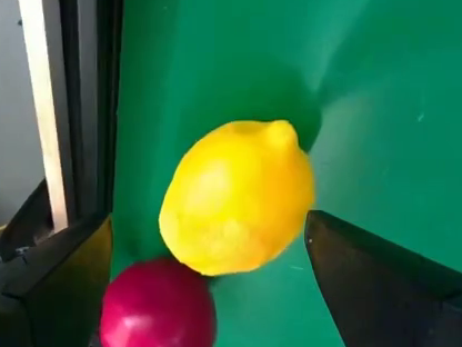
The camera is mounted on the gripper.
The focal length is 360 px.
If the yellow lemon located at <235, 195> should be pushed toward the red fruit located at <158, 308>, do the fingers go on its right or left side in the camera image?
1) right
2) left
1
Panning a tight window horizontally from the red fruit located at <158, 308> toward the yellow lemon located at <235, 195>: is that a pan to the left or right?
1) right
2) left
1
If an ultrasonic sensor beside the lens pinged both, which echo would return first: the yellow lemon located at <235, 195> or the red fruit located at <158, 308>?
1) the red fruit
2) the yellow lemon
2
